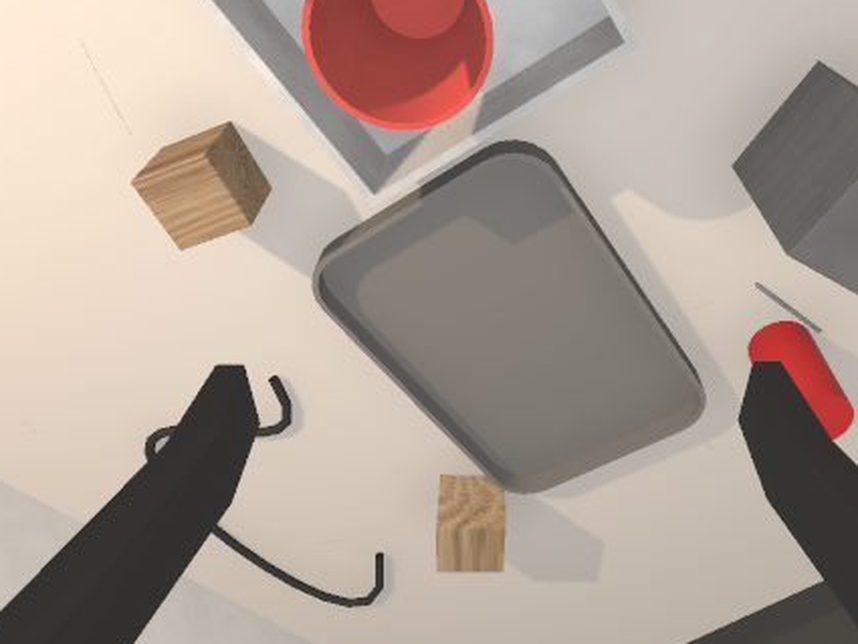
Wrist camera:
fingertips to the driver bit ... 39.1 centimeters
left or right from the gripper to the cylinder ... Right
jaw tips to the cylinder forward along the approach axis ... 23.5 centimeters
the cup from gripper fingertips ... 28.6 centimeters
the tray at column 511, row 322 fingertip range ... 35.1 centimeters
